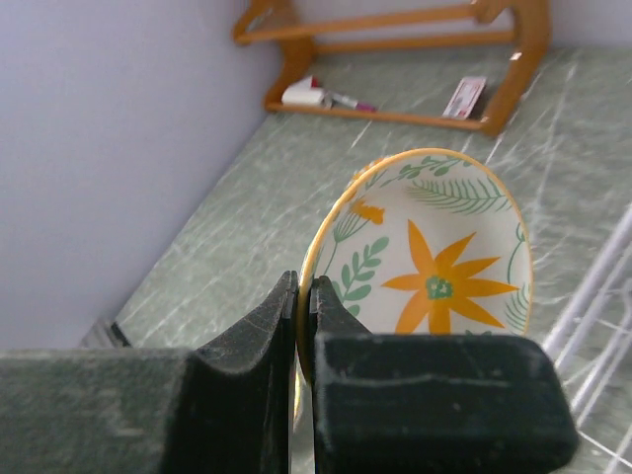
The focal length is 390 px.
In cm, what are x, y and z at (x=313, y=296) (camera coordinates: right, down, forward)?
(-0.3, 1.8, 11.5)

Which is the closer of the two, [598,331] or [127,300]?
[598,331]

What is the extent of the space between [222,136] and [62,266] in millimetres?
386

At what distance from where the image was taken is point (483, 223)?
0.190 meters

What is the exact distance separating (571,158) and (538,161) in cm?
3.3

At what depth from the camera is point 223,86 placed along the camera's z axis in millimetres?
783

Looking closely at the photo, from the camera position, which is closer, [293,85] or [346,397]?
[346,397]

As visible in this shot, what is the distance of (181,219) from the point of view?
80.5 cm

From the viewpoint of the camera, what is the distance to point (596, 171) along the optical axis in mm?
414

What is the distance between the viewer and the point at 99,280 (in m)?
0.733

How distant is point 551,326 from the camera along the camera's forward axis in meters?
0.361

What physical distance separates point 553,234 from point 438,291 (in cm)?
27.4

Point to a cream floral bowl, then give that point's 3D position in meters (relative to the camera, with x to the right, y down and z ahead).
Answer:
(434, 267), at (0.057, 0.017, 0.199)

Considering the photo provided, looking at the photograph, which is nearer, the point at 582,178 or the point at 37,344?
the point at 582,178

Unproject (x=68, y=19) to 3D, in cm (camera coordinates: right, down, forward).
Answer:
(-39.1, -33.0, 59.0)

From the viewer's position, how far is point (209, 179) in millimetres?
821

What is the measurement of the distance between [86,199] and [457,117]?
2.059 ft

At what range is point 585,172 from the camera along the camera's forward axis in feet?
1.378
